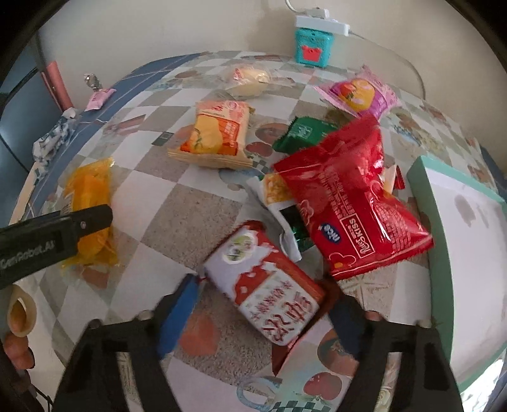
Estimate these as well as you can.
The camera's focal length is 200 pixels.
In a frame centered on the pink-purple packet at column 361, row 94 with image x pointing right, is the x coordinate of the red-and-white milk-candy pack at column 266, row 285 positive or negative?
Options: positive | negative
=> negative
If the photo were rotated 180 degrees, would the orange-and-cream biscuit pack at column 215, row 137 be to the right or left of the pink-purple packet at column 361, row 94?
Options: right | left
=> right
